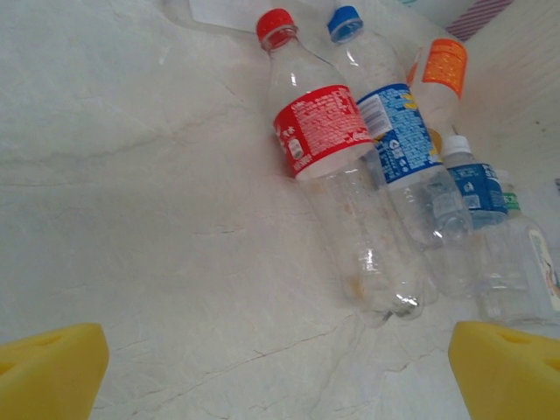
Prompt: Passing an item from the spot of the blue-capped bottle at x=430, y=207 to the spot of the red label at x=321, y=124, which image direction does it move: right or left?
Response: left

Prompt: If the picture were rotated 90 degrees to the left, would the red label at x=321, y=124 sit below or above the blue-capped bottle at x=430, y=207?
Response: below

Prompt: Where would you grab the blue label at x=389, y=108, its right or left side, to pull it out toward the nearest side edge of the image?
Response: right

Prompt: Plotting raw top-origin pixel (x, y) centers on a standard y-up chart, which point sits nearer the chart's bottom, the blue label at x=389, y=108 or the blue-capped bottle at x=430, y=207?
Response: the blue label

